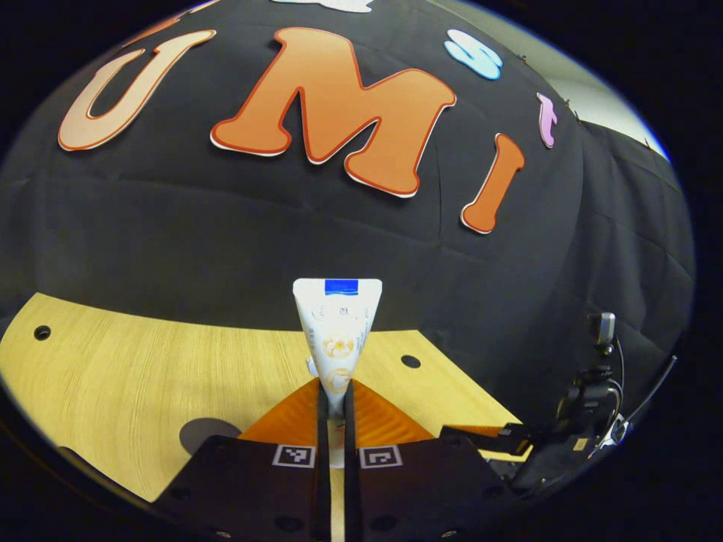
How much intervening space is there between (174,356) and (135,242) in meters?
0.254

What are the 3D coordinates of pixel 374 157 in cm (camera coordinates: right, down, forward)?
(2.8, -22.3, 37.7)

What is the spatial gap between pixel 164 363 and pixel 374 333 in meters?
0.560

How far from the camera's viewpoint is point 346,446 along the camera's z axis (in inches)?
2.60

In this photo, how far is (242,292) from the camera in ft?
1.426

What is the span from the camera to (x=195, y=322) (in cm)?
42.9

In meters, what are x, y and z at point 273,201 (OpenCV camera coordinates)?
(-0.141, -0.131, 0.361)

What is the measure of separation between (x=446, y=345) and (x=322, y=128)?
0.949 metres

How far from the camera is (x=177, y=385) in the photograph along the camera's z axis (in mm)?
274

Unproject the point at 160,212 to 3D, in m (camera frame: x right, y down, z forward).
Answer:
(-0.319, -0.111, 0.278)

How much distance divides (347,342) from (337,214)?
14.00 inches

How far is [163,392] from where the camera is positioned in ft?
0.796

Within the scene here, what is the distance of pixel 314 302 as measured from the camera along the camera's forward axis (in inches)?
4.12

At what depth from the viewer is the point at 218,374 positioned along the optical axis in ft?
1.140

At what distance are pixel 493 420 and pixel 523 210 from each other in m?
0.717

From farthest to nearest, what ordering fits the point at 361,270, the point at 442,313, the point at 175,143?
the point at 442,313 → the point at 361,270 → the point at 175,143

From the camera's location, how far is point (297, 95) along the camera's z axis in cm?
26.7

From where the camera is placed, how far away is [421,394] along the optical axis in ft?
1.595

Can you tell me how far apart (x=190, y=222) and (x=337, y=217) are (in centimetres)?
26.0

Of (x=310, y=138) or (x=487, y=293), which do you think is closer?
(x=310, y=138)

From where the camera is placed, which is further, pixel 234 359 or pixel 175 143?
pixel 234 359

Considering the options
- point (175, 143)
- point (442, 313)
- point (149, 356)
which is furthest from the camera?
point (442, 313)

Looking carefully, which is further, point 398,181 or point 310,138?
point 398,181
